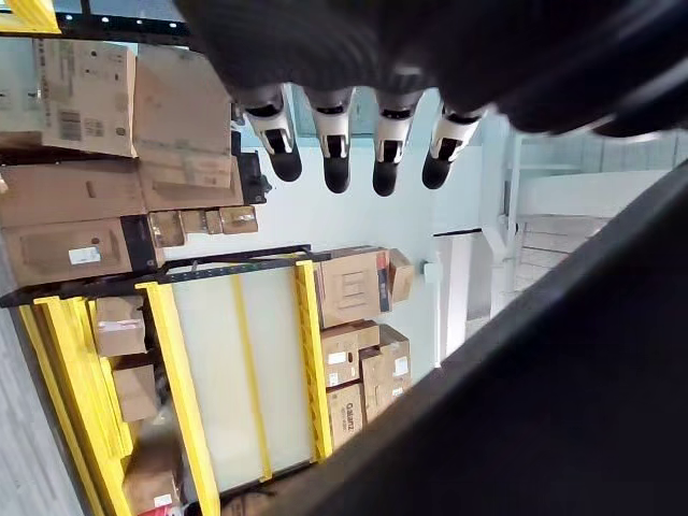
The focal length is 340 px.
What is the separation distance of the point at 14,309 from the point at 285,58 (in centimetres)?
151.6

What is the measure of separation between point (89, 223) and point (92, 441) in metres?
0.819

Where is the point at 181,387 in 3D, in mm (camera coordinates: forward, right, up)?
(1508, -786, -496)

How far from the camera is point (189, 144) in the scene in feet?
3.819

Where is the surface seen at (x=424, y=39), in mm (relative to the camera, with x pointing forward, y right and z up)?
(69, 14, 50)

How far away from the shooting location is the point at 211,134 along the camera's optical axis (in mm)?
1182

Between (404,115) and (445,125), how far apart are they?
2.0 centimetres

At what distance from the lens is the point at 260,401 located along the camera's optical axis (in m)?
1.979

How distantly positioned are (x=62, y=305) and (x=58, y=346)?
151mm

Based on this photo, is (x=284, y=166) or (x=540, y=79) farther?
(x=284, y=166)

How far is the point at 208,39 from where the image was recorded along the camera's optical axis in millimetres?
68

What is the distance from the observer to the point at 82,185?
1.219 m

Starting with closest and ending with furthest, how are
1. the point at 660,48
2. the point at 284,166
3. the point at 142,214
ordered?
the point at 660,48, the point at 284,166, the point at 142,214

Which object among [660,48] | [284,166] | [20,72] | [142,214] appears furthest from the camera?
[142,214]

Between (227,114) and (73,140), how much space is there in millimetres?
475

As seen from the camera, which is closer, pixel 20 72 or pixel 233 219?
pixel 20 72

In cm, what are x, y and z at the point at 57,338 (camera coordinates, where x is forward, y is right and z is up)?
(113.6, -102.2, -20.5)

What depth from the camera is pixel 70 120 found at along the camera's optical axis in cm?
100.6

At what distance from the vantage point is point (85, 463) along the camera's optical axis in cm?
127.6

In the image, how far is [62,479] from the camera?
3.844ft

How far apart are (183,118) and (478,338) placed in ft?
4.453

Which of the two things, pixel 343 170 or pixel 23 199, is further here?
pixel 23 199

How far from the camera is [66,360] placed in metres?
1.158
